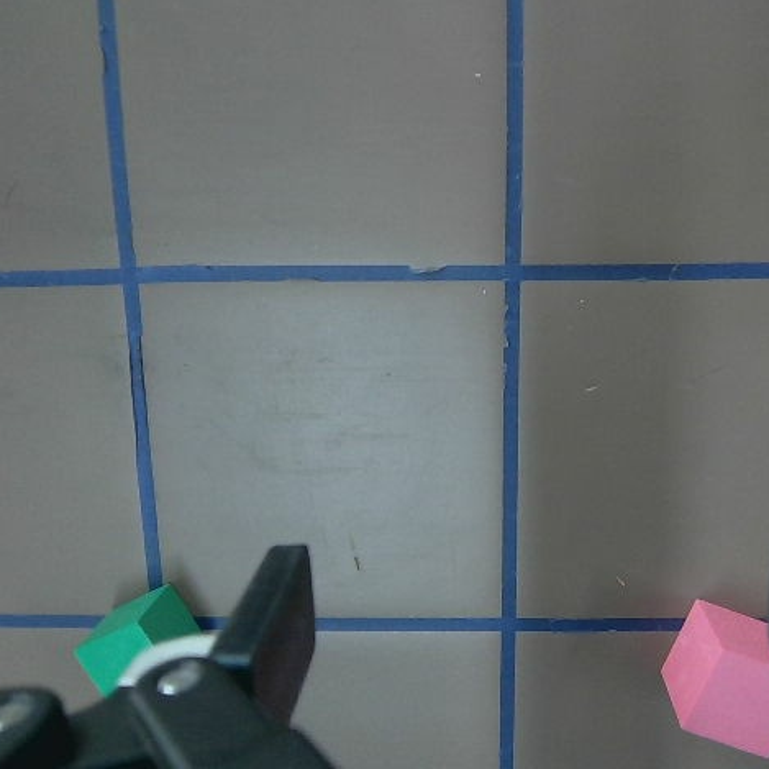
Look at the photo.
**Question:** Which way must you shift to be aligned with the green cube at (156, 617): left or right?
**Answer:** Left.

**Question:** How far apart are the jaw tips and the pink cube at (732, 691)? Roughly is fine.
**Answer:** 36 centimeters.

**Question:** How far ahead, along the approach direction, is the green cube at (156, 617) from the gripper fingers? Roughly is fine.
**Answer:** 29 centimeters.

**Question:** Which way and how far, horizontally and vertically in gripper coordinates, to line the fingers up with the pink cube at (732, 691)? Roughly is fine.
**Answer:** Right 13 centimeters; down 21 centimeters.

